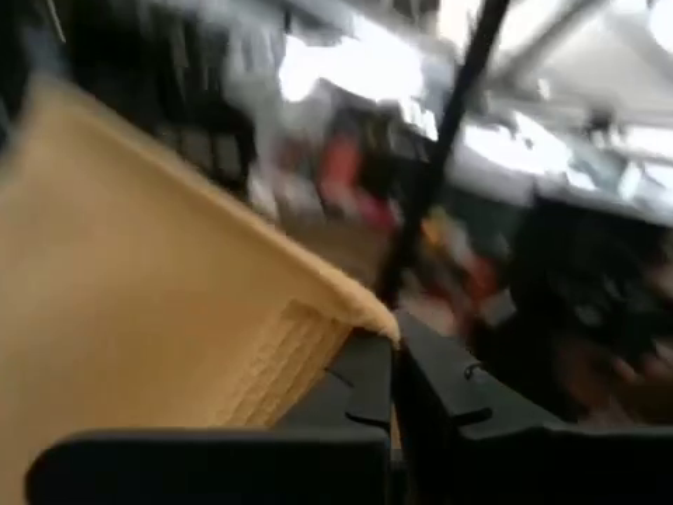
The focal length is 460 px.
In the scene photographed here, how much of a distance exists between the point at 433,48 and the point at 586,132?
4.656ft

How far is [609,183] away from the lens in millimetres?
3544

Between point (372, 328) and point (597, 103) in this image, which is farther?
point (597, 103)

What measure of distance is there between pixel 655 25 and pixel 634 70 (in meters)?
0.378

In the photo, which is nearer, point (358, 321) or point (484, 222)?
point (358, 321)

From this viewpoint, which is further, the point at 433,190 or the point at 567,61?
the point at 567,61

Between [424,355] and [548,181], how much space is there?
409.4cm

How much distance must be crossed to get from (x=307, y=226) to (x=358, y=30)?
6.018 feet

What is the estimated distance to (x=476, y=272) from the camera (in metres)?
3.376

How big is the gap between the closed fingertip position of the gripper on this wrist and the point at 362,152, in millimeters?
3475

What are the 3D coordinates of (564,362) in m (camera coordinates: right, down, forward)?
(1.030, 0.498, 2.014)

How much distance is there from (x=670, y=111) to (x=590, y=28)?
2.944 ft

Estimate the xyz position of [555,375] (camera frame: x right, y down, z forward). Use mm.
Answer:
(991, 554, 2012)

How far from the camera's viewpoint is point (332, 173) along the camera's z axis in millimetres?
3490

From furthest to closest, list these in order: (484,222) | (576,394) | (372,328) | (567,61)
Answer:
(484,222)
(567,61)
(576,394)
(372,328)

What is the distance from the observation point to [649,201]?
3.399m

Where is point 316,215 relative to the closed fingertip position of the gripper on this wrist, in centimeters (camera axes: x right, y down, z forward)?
(-13.0, -23.6, 256.0)

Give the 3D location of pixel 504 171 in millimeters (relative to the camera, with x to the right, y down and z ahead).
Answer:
(1437, -689, 3859)

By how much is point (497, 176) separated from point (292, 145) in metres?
1.770

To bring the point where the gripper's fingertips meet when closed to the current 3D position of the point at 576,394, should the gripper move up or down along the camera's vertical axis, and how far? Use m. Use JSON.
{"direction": "down", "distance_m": 0.578}

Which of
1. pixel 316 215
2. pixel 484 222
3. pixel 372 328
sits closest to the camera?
pixel 372 328

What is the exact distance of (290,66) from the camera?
3.537 metres

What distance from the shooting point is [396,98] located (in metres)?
3.597

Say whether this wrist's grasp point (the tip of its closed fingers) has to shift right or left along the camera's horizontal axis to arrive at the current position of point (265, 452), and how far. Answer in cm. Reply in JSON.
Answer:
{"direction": "left", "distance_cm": 1.8}

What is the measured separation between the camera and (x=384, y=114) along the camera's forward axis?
3477 millimetres

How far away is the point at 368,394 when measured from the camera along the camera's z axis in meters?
0.064

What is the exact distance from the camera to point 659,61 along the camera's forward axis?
2.947 m
